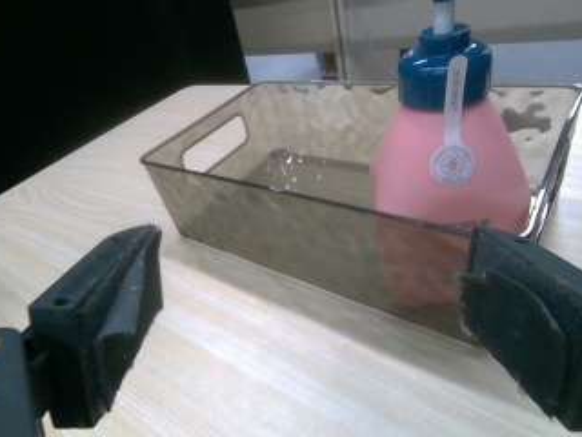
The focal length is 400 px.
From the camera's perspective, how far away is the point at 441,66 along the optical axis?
160 mm

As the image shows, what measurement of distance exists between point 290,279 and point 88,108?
1.109m

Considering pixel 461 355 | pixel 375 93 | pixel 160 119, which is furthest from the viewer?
pixel 160 119

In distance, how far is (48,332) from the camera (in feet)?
0.203

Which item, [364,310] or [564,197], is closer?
[364,310]

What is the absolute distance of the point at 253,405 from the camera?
0.207 meters

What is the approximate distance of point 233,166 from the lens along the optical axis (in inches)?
14.81

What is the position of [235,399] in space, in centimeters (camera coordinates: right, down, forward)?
(-3.0, 9.8, 21.1)

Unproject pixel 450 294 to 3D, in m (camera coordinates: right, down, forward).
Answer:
(0.077, 0.037, 0.194)

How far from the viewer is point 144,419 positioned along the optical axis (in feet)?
0.697

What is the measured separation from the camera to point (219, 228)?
289mm

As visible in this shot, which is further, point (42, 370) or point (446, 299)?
point (446, 299)

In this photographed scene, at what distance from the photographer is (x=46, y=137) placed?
1029 millimetres

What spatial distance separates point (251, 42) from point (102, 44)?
2.938ft

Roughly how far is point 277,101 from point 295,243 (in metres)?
0.191

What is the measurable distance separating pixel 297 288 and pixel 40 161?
103.4 centimetres

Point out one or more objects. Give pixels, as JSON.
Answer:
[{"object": "smoky clear plastic bin", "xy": [253, 193]}]

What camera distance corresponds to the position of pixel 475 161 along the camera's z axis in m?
0.170
